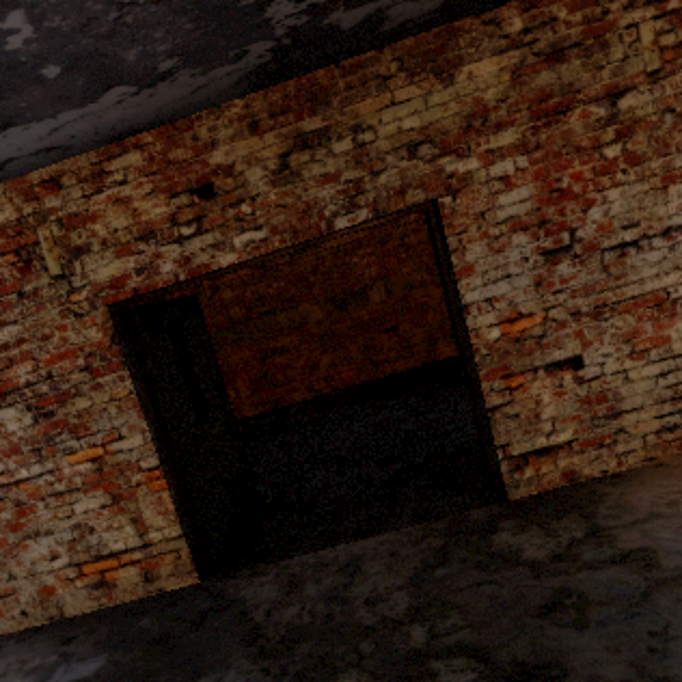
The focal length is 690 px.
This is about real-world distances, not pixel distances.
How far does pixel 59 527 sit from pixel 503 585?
10.7 ft

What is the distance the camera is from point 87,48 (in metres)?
3.41

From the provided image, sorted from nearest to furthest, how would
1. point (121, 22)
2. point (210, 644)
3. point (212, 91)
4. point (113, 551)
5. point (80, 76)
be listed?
point (121, 22) → point (80, 76) → point (210, 644) → point (212, 91) → point (113, 551)

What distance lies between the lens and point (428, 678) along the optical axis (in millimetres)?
3037

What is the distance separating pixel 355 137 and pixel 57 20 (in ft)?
7.57

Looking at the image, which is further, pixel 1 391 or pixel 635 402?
pixel 635 402

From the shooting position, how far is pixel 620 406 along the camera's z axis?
17.0 ft

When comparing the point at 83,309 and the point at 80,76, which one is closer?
the point at 80,76

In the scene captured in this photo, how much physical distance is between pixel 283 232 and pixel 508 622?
2936 millimetres

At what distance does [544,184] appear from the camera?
16.7ft

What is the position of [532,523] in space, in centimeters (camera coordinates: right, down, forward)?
(124, 124, 462)

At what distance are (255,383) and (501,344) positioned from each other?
9.35 m

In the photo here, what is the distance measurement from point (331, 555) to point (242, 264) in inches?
87.7

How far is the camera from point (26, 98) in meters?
3.67

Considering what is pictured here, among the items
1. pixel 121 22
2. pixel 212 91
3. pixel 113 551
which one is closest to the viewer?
pixel 121 22

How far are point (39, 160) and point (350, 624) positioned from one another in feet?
11.8

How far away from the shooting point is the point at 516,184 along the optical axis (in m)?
5.08

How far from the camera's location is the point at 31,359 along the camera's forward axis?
4.88 metres

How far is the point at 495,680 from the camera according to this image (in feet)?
9.56

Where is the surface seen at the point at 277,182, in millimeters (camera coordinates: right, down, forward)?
(-470, -1027, 4963)

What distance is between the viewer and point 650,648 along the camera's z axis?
2926mm

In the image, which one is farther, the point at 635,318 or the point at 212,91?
the point at 635,318

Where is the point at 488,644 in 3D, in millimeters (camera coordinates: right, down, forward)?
(704, 1468, 3229)
